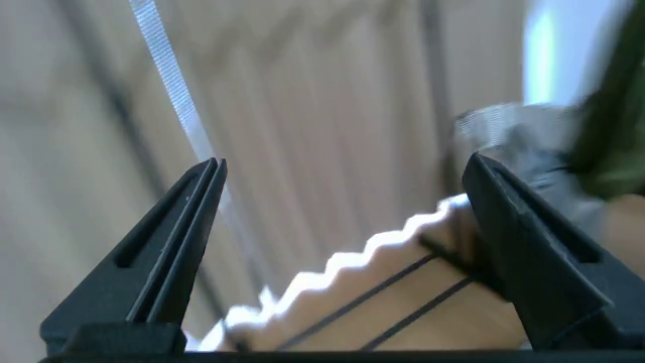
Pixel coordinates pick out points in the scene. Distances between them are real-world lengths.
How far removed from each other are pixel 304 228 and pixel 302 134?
0.304 meters

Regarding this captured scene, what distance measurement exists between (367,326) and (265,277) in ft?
1.173

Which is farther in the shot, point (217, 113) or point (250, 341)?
point (250, 341)

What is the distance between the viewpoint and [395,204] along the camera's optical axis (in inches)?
46.42

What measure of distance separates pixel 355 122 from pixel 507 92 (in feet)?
2.095

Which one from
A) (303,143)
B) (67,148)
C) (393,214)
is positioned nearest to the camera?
(67,148)

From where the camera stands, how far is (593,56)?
4.218 ft

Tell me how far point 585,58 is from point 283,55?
123.5cm

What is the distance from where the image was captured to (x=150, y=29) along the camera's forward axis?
736 millimetres

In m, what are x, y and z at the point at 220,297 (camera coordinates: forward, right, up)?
(1.008, -0.304, -0.358)

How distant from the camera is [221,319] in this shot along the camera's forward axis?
1027mm

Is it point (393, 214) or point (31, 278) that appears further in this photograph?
point (393, 214)

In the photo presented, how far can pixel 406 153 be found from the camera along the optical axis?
1.130 meters

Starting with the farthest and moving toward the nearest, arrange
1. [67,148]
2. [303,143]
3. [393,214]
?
1. [393,214]
2. [303,143]
3. [67,148]

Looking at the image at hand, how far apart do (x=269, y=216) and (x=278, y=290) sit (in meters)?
0.281

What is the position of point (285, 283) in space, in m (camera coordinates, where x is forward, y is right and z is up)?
(1.091, -0.110, -0.340)

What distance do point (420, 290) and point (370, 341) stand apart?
25.8cm

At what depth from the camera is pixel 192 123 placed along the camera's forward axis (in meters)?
0.835

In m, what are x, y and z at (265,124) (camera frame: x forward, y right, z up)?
(0.902, -0.146, 0.157)

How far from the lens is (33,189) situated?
0.752 meters

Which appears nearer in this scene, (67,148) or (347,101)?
(67,148)

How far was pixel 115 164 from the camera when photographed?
0.792 meters

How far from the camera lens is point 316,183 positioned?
101.7 cm
